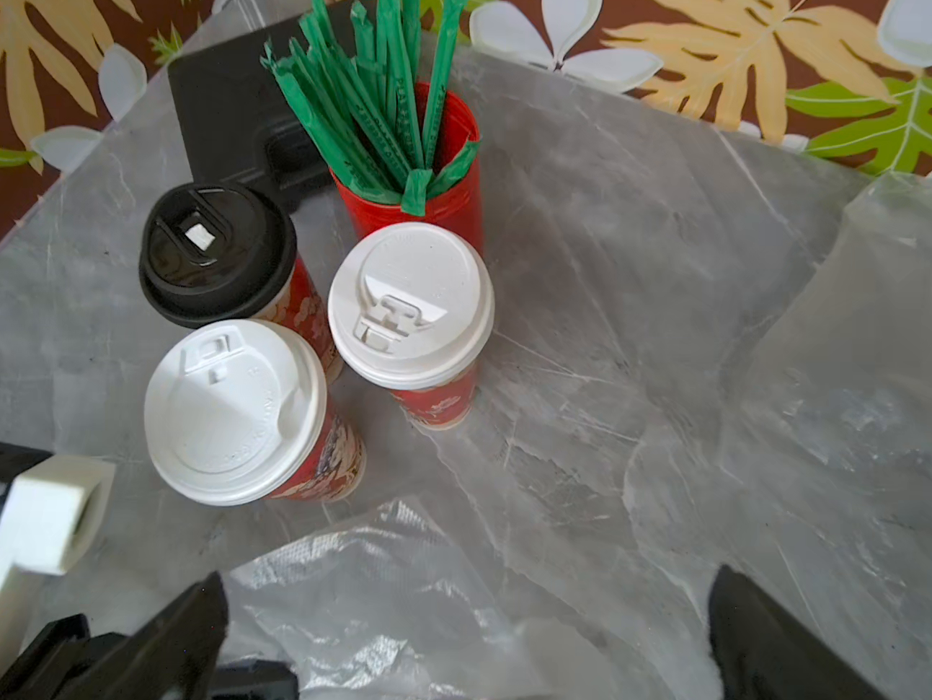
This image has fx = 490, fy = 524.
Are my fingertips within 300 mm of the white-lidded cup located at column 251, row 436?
Yes
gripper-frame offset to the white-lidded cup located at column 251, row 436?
98 mm to the left, 55 mm down, 120 mm forward
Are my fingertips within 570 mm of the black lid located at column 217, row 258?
Yes
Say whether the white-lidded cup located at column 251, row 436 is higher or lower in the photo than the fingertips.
Higher
